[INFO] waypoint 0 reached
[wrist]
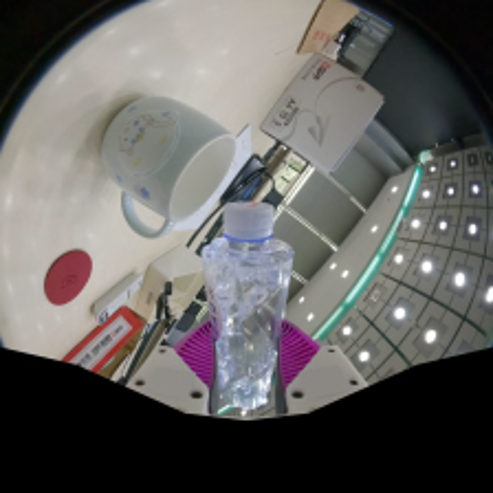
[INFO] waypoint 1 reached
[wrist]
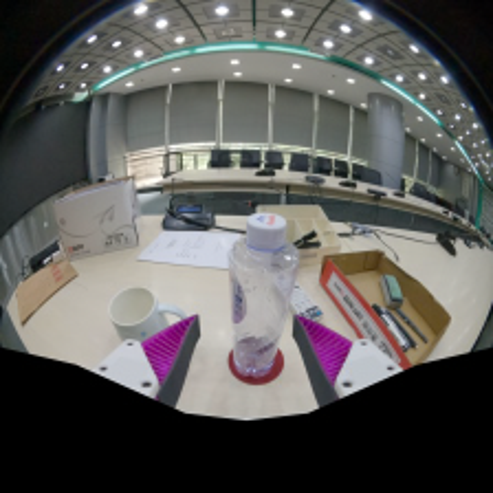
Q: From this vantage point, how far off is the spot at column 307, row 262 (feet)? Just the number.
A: 1.7
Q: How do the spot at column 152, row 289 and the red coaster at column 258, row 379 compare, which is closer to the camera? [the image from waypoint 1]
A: red coaster at column 258, row 379
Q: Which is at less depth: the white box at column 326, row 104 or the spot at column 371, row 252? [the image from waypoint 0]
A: white box at column 326, row 104
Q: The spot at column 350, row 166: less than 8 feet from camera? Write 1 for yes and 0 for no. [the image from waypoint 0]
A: 0
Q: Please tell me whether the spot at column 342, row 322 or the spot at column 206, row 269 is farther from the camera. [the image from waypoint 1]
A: spot at column 206, row 269
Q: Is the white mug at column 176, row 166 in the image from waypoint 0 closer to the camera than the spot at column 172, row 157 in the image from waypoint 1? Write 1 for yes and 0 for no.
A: 1
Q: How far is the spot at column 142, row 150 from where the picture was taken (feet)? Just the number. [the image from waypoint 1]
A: 13.7
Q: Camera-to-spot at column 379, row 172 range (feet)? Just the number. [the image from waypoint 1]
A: 8.9
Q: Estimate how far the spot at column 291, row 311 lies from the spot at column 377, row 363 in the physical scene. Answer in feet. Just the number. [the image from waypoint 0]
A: 11.8
